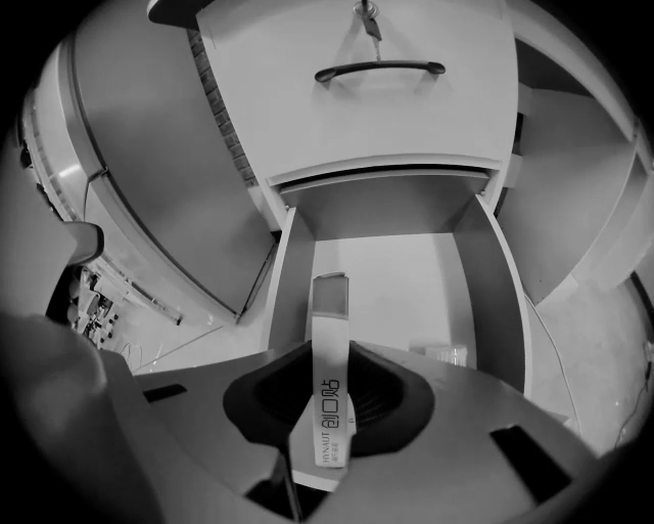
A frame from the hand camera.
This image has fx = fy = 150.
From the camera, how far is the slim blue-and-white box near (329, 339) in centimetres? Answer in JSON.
{"estimate_cm": 9.2}
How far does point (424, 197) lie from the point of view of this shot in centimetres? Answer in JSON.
{"estimate_cm": 18.3}
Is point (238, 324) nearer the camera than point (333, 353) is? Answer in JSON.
{"estimate": false}
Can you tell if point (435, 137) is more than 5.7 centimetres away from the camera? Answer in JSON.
{"estimate": true}
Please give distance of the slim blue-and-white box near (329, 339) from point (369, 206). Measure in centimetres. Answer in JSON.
{"estimate_cm": 18.3}
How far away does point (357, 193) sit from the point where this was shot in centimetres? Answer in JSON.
{"estimate_cm": 19.0}
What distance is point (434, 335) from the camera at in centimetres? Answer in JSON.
{"estimate_cm": 17.7}
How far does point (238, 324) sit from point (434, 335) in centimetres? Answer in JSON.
{"estimate_cm": 62.7}
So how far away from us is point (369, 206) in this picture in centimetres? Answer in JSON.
{"estimate_cm": 20.9}
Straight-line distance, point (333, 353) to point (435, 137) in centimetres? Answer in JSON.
{"estimate_cm": 23.5}
